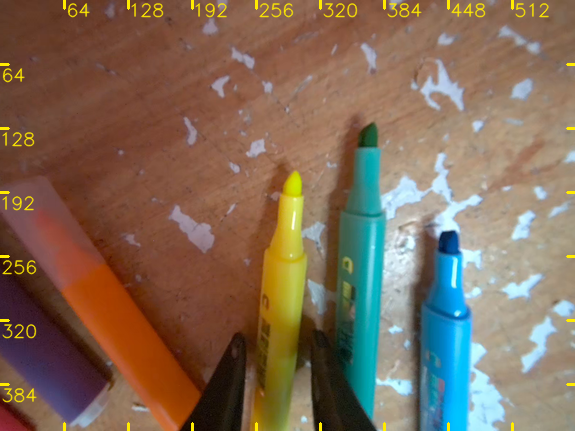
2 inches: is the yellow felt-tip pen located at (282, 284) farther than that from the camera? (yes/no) yes
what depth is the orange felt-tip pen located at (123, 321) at ~3.3 inches
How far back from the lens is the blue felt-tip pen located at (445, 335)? ~3.4 inches
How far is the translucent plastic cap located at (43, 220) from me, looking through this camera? ~3.0 inches
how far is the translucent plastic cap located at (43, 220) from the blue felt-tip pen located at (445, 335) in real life ~5.5 inches
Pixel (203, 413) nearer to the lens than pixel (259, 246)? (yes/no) yes
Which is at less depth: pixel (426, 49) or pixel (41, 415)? pixel (426, 49)
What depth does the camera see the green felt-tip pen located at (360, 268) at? ~3.2 inches
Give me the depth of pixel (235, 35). ~3.0 inches
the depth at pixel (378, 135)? ~3.3 inches
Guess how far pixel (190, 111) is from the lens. ~3.1 inches
